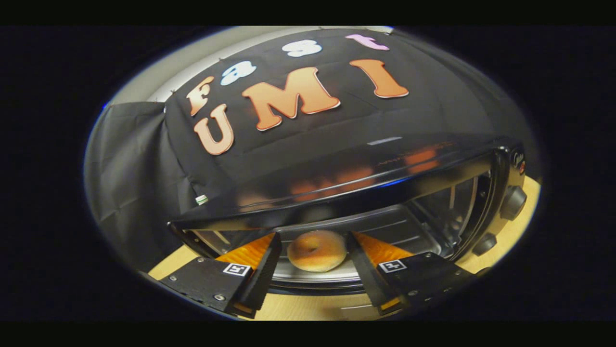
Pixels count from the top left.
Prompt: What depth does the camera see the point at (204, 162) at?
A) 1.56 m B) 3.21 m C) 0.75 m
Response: C)

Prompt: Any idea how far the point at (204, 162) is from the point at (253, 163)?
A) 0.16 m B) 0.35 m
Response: B)

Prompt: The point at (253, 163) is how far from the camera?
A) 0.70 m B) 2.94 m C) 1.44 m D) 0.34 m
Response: A)

